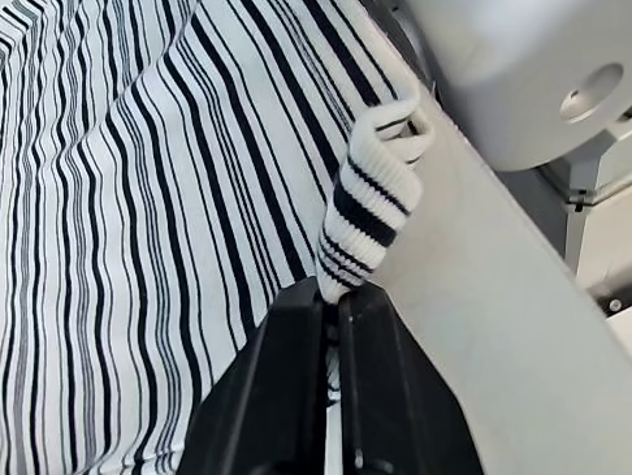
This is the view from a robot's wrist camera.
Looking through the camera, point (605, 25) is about 13 cm away.
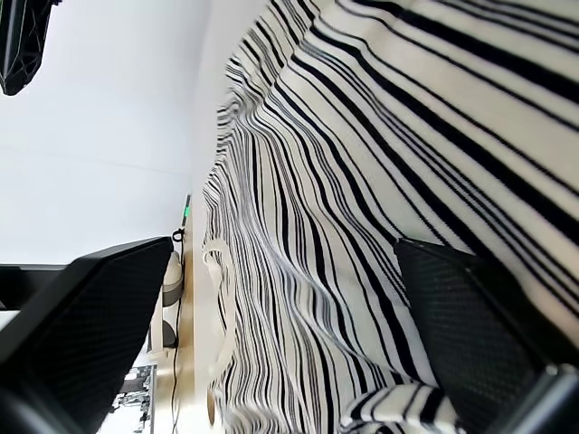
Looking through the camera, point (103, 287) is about 6 cm away.
